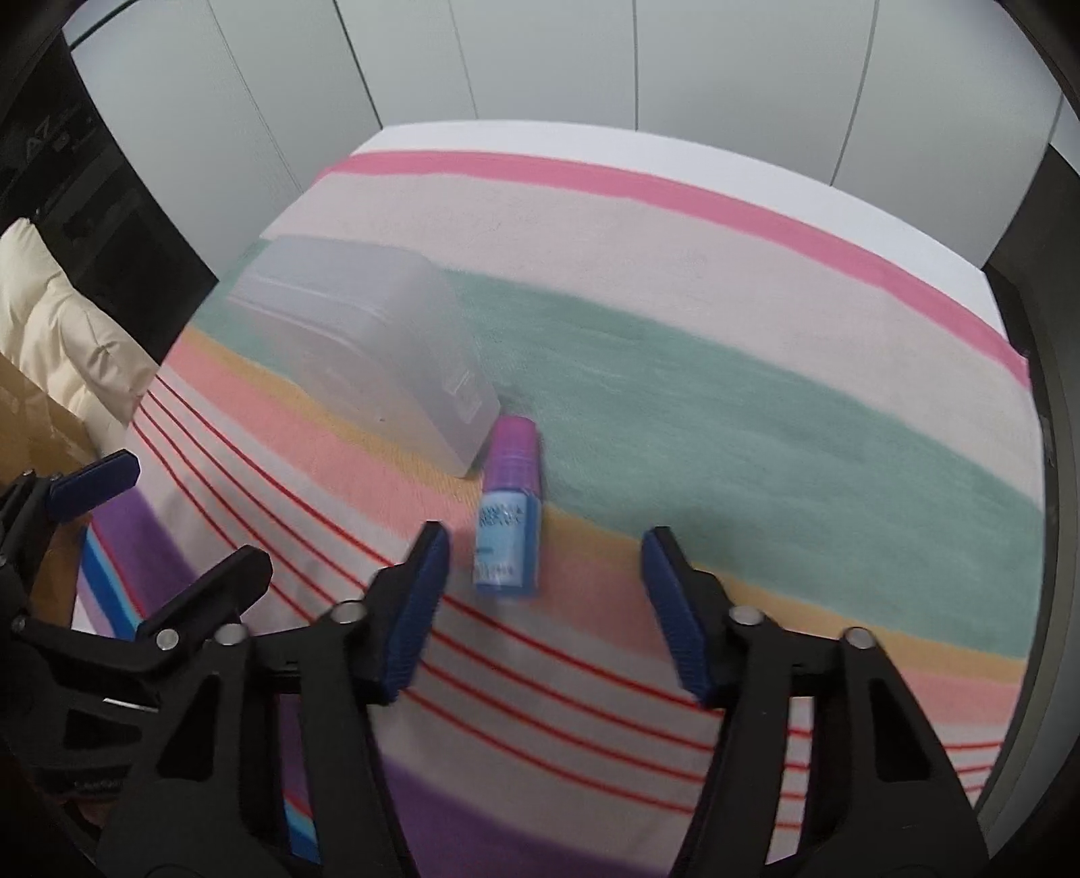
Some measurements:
Tell me which of the purple cap and the frosted plastic box is more distant from the lens.
Options: the purple cap | the frosted plastic box
the purple cap
What distance is the striped cloth from the camera at?
Options: 15 mm | 32 mm | 67 mm | 140 mm
140 mm
Looking at the picture, what's the actual width of the purple cap?
Options: 16 mm | 28 mm
16 mm
